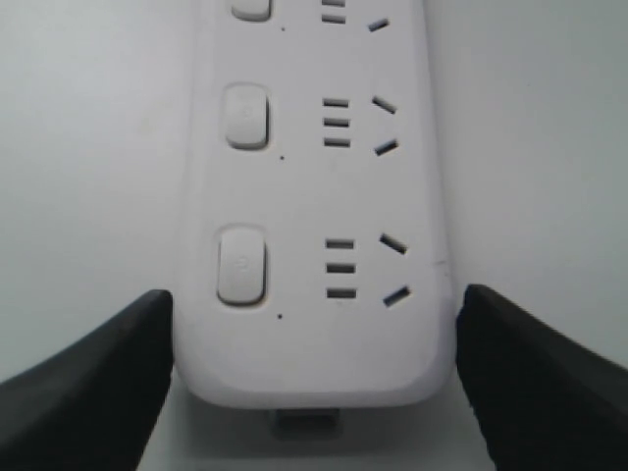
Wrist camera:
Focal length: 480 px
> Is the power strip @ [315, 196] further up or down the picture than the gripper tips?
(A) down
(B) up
(B)
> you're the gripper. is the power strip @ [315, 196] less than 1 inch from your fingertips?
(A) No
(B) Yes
(A)
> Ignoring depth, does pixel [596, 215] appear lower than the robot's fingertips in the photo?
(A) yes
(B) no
(B)
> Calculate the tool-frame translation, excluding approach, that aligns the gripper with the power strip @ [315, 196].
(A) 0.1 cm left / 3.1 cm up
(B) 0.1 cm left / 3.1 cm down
(A)
